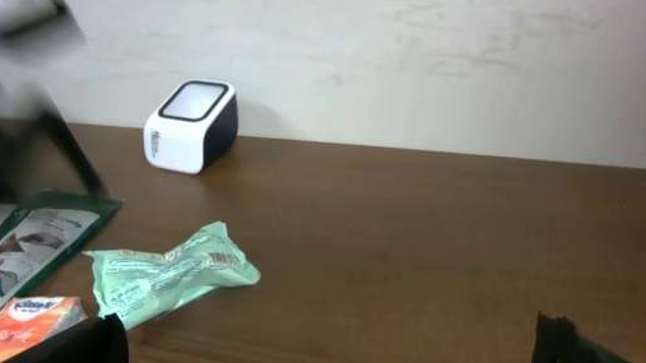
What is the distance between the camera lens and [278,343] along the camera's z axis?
0.984ft

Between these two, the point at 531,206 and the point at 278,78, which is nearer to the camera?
the point at 531,206

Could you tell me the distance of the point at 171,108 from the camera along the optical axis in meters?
0.548

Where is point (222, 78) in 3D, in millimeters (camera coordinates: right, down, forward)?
(-151, -154, 620)

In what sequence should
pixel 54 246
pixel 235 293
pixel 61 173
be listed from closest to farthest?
pixel 235 293
pixel 54 246
pixel 61 173

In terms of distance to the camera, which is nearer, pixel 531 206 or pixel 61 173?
pixel 531 206

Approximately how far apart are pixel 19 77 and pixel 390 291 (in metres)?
0.692

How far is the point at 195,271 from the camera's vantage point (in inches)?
12.33

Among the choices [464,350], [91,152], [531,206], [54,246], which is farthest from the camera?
[91,152]

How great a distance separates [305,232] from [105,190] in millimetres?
258

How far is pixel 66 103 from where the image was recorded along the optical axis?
2.227 ft

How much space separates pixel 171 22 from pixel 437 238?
47.3 cm

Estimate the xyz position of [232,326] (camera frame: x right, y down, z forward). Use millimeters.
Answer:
(-69, 111, 313)

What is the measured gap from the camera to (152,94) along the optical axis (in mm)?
650

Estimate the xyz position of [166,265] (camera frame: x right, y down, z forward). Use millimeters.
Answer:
(-119, 64, 311)

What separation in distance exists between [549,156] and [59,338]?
650 mm

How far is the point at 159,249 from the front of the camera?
396 mm

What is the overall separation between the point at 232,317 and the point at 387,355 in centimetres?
12.2

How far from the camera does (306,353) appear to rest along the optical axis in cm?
29.2

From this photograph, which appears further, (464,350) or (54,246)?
(54,246)

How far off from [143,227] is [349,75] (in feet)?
1.122

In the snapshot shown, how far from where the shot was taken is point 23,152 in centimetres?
21.9

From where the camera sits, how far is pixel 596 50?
0.531 m
